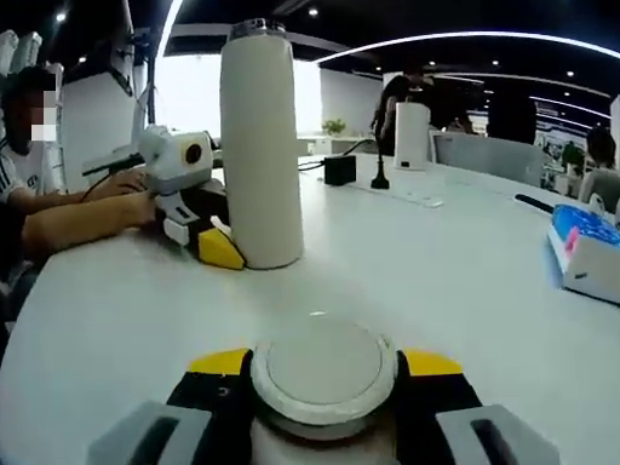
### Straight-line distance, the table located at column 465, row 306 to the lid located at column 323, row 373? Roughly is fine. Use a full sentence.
In the real scene, the table located at column 465, row 306 and the lid located at column 323, row 373 are separated by 13 centimeters, point to point.

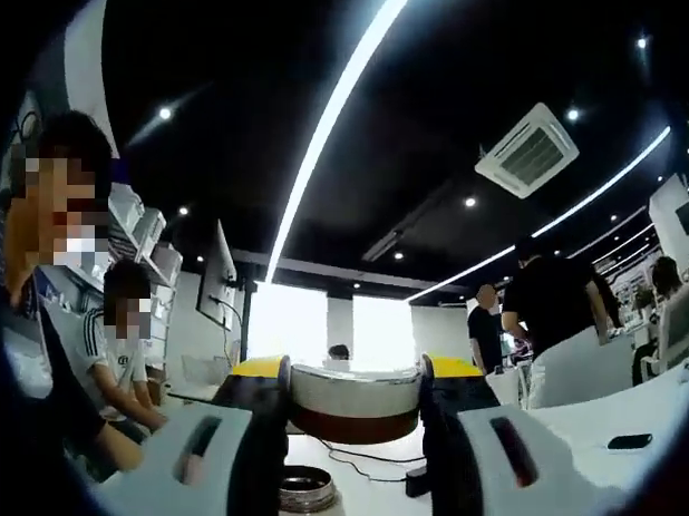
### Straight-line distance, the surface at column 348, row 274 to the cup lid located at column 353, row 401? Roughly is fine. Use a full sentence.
In the real scene, the surface at column 348, row 274 and the cup lid located at column 353, row 401 are separated by 439 centimeters, point to point.

